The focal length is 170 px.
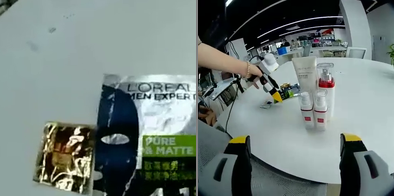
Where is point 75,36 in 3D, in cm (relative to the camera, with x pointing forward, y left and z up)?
(24.5, 4.1, 9.2)

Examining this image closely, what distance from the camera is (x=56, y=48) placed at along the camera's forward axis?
24.6 centimetres

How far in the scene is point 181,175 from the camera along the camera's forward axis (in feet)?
0.35

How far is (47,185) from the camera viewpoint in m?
0.15

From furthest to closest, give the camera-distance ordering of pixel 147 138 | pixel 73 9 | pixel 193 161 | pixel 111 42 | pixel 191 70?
1. pixel 73 9
2. pixel 111 42
3. pixel 191 70
4. pixel 147 138
5. pixel 193 161

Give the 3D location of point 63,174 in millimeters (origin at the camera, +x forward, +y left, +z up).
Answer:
(145, 37, -68)

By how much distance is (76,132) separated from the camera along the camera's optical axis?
0.16 metres

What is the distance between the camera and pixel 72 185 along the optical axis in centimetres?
13.8

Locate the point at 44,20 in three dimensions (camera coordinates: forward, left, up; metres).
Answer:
(0.327, 0.130, 0.167)

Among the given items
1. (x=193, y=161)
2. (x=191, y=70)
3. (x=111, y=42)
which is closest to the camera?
(x=193, y=161)

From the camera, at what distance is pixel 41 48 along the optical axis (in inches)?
10.43

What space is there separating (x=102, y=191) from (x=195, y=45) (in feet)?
0.60

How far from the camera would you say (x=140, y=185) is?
116mm

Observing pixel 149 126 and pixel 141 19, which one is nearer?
pixel 149 126

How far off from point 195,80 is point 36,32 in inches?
11.74

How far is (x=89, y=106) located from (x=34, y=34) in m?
0.23

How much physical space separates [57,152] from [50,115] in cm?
4.4

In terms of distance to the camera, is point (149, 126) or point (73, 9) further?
point (73, 9)

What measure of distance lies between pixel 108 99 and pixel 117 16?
0.15 meters

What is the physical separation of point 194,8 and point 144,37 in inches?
4.32

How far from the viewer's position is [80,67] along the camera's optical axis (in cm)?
20.4

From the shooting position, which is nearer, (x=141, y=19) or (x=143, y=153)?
(x=143, y=153)

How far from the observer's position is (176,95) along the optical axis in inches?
5.66
